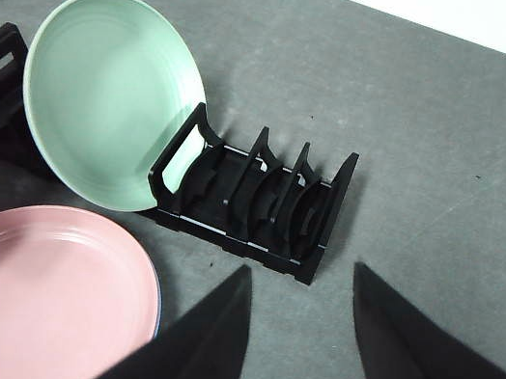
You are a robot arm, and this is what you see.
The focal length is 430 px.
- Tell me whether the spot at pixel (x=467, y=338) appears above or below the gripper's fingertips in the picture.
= below
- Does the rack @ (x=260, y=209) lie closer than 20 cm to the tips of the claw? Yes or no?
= no
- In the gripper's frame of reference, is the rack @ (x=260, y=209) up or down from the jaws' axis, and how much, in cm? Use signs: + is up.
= -13.0
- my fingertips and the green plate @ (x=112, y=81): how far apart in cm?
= 37.0
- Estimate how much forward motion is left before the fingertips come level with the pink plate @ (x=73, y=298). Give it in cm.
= 21.7
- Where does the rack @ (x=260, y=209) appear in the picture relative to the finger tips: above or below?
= above
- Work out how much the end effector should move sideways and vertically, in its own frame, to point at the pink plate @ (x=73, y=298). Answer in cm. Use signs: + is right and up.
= [-20.1, -17.1]
